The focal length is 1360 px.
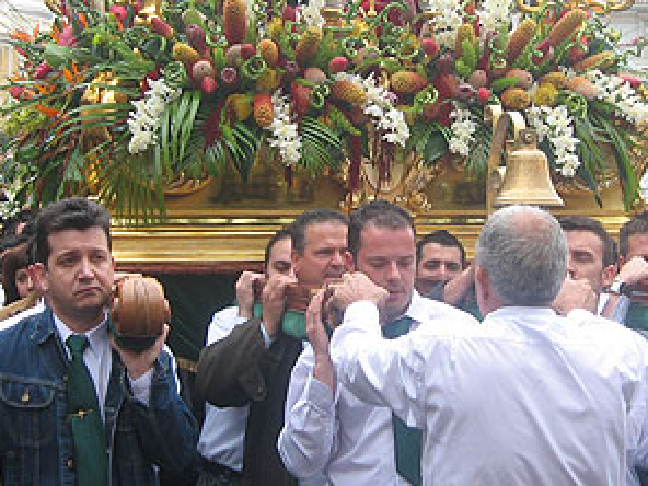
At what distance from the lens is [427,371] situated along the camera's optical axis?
3.43 metres

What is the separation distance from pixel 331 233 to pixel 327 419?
0.69 metres

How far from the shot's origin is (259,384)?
14.1 feet

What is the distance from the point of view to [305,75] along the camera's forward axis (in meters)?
6.30

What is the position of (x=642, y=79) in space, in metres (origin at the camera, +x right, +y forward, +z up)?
(1.71, 7.19, 0.87)

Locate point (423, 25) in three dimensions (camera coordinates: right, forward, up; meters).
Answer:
(0.50, 6.77, 1.09)

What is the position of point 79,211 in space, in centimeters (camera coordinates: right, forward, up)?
(-73, 410, 10)

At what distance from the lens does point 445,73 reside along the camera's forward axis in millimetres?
6518

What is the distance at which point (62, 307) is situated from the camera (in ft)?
13.4

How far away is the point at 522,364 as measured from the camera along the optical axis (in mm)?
3393

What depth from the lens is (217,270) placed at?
6205mm

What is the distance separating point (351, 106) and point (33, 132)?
5.65ft

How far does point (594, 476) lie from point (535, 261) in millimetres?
553

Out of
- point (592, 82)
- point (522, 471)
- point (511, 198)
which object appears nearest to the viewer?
point (522, 471)

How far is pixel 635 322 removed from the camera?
16.1ft

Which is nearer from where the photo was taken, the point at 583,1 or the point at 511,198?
the point at 511,198

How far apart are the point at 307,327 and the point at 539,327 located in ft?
2.37

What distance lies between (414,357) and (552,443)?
0.40 meters

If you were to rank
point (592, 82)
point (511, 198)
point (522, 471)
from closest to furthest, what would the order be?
1. point (522, 471)
2. point (511, 198)
3. point (592, 82)

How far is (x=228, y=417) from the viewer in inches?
188

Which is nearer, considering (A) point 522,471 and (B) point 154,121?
(A) point 522,471

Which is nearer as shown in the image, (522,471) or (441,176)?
(522,471)

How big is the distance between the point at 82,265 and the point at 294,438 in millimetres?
803
